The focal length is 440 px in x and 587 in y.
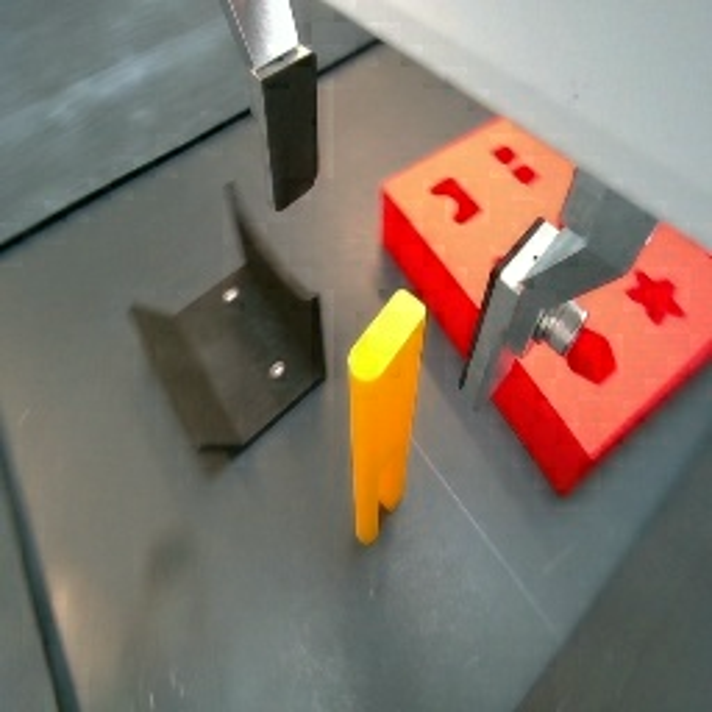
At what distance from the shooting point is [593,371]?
310mm

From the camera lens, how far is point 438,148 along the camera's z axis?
476mm

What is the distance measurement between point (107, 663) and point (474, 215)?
0.358 meters

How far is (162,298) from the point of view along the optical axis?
1.286 feet

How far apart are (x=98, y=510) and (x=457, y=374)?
0.277 metres

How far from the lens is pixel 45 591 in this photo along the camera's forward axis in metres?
0.283

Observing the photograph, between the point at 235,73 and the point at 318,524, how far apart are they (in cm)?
40.6

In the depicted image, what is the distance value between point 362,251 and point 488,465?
0.187 metres

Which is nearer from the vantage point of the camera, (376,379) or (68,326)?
(376,379)

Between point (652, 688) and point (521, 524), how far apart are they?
9.5 cm

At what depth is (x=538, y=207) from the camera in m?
0.358

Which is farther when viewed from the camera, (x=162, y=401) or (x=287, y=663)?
(x=162, y=401)

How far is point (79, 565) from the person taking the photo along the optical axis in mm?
290

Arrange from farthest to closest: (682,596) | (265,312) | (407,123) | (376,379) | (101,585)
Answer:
1. (407,123)
2. (265,312)
3. (101,585)
4. (682,596)
5. (376,379)

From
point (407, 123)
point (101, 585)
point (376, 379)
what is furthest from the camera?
point (407, 123)

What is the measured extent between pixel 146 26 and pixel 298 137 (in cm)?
42.8

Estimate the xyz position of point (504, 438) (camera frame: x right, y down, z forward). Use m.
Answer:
(0.116, 0.044, 0.323)

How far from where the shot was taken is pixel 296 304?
31.8 centimetres

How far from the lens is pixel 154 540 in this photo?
11.65 inches

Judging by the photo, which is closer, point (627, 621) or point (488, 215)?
point (627, 621)

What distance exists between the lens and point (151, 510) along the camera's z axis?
30.6cm

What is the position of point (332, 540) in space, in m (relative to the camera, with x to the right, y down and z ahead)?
(-0.010, 0.092, 0.293)

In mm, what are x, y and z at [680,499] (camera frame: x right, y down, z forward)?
(219, 70, 285)
